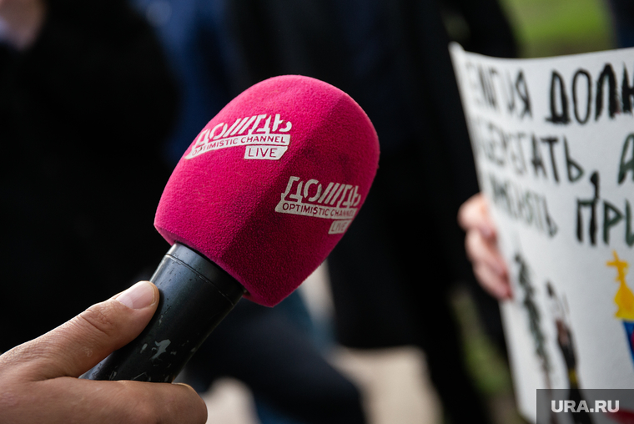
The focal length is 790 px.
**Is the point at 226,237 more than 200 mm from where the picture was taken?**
Yes.

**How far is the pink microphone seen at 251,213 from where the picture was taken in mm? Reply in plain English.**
I'd estimate 307 mm.

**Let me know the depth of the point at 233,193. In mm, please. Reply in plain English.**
310 mm.

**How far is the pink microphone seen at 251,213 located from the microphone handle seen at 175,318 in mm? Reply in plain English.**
About 50 mm apart.

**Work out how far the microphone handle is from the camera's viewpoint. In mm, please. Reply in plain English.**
It's roughly 299 mm from the lens.

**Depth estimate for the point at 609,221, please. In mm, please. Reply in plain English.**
Close to 320 mm.

